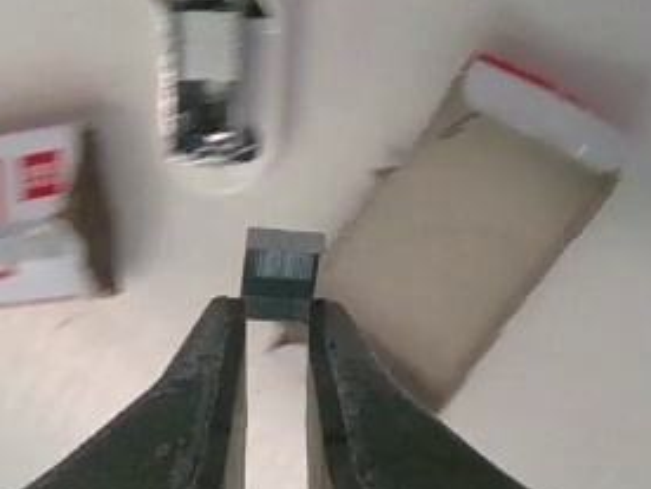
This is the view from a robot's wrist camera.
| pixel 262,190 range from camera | 0.23 meters |
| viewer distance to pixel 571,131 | 0.21 meters |
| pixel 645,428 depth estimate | 0.22 meters |
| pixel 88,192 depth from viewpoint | 0.22 meters |
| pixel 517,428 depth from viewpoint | 0.23 meters |
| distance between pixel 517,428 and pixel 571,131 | 0.07 meters |
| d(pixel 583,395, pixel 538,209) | 0.04 meters |
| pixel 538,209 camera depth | 0.22 meters |
